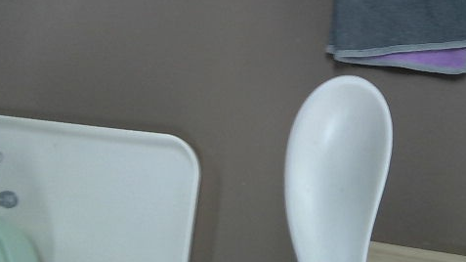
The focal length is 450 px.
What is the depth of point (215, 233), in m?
0.377
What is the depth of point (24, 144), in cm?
43.8
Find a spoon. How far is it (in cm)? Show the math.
Location: (338, 155)
Endpoints: (285, 200), (375, 214)
Size in the image = sqrt((375 - 285)^2 + (214 - 200)^2) = 91 px
Physical size: about 3.0 cm
Distance = focal length * physical size / size in the image = 450 * 3.0 / 91 = 14.8 cm
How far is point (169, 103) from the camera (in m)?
0.407
